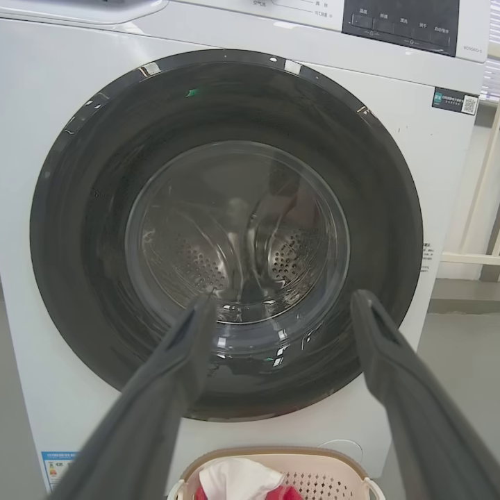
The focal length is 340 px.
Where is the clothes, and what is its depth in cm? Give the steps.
Pixel: (239, 479)
Endpoints: (198, 478), (285, 478)
Apparent size = 285 - 198 = 87 px
Real size ~ 13.2 cm
Depth = focal length * real size / apparent size = 340 * 13.2 / 87 = 51.6 cm
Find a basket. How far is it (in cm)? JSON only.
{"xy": [274, 453], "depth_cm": 58.0}
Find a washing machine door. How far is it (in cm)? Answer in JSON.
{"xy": [80, 230], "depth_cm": 40.2}
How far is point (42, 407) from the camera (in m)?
0.500
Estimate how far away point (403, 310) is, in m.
0.496
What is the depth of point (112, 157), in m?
0.383
